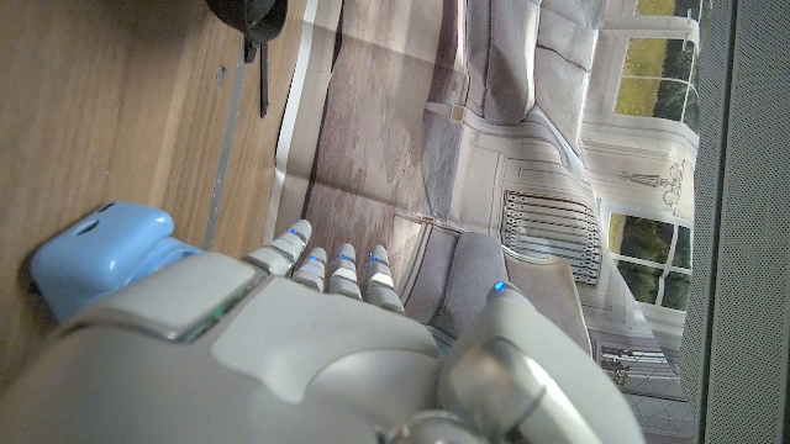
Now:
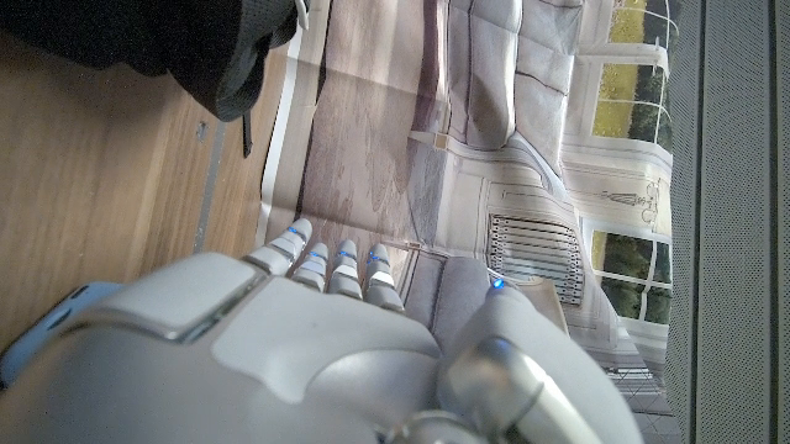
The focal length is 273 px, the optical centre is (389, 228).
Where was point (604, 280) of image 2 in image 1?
[620, 264]
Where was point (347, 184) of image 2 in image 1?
[361, 154]
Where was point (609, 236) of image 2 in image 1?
[628, 218]
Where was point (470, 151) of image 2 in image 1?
[488, 125]
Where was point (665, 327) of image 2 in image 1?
[683, 314]
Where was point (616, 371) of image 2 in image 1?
[630, 354]
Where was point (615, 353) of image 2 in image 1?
[630, 335]
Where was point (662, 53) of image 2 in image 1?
[693, 26]
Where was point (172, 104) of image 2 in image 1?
[194, 38]
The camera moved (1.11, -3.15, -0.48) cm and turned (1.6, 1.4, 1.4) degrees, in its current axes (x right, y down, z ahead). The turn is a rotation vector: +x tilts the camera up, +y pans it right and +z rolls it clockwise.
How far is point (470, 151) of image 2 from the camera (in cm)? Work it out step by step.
Same point in image 1: (488, 125)
Lens distortion: small, but non-square pixels can throw off triangulation
Depth by eye ≈ 53.7 cm
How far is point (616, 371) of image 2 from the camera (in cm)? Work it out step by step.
Same point in image 1: (630, 354)
Lens distortion: small, but non-square pixels can throw off triangulation
Depth by eye ≈ 51.3 cm
